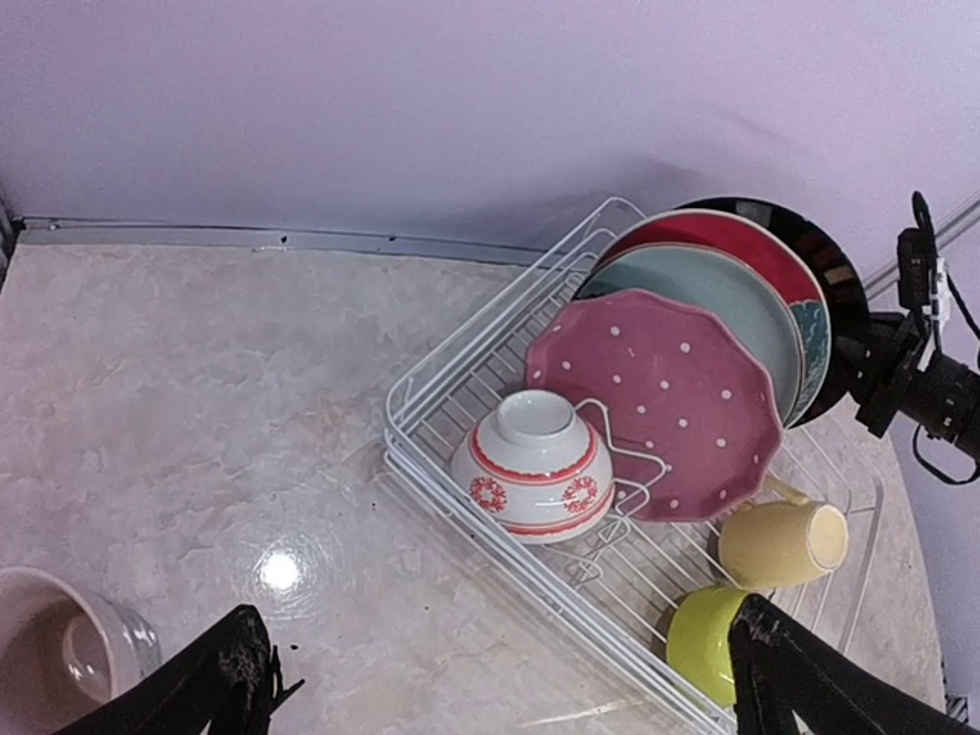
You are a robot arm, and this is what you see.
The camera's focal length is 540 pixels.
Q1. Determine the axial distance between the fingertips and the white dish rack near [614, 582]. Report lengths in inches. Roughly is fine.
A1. 9

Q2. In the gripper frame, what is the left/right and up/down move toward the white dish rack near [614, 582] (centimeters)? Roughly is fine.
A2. right: 10, down: 26

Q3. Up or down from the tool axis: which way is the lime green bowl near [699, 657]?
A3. down

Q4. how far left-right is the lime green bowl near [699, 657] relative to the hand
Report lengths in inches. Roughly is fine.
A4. right: 6

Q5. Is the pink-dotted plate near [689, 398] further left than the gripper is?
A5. no

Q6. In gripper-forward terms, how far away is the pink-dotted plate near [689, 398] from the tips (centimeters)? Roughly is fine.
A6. 25

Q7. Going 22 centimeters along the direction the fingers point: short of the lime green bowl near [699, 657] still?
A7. no

